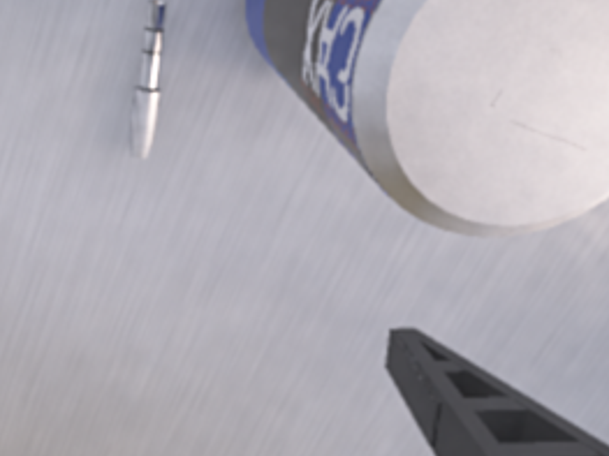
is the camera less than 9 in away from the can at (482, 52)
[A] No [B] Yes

B

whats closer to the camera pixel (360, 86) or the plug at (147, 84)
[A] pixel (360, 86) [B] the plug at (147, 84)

A

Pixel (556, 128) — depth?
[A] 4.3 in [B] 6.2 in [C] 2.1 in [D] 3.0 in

A

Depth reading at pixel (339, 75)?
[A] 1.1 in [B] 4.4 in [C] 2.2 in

B

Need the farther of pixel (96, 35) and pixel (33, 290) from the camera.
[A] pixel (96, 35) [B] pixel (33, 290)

B

